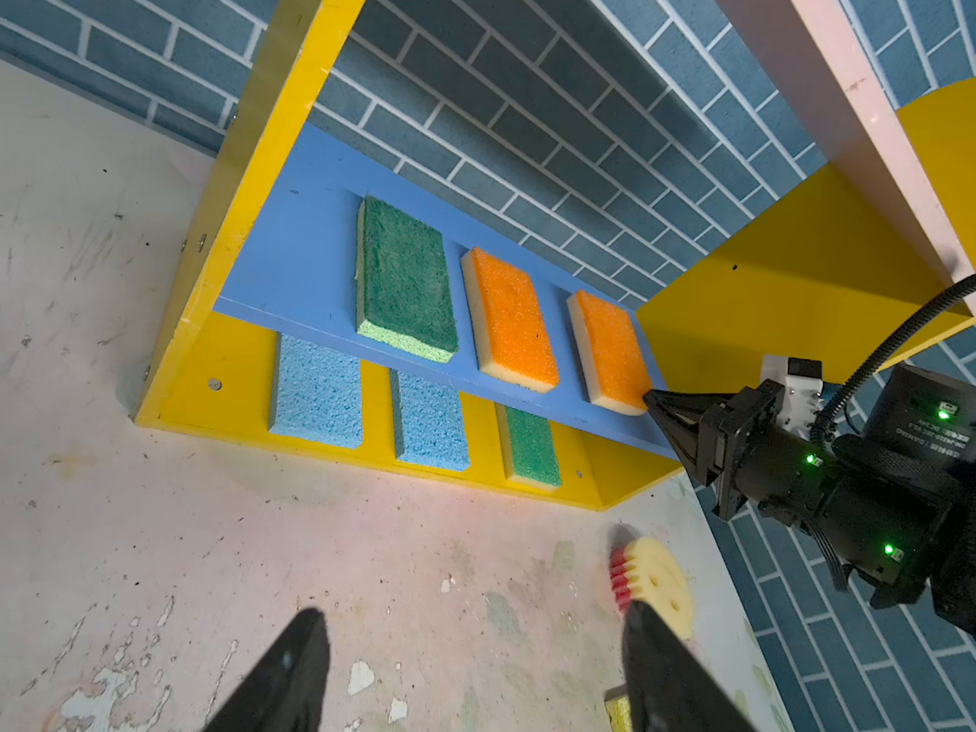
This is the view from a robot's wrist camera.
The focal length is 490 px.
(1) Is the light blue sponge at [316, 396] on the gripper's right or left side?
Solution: left
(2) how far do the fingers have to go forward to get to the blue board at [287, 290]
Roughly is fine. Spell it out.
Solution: two hundred eighteen millimetres
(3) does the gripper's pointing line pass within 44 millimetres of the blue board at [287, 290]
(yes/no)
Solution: no
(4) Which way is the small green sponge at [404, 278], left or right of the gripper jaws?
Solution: left
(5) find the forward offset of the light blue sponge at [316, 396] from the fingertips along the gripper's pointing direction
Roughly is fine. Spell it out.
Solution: two hundred ninety-one millimetres
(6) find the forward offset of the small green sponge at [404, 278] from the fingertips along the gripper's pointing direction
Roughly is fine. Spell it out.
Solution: two hundred sixty-four millimetres
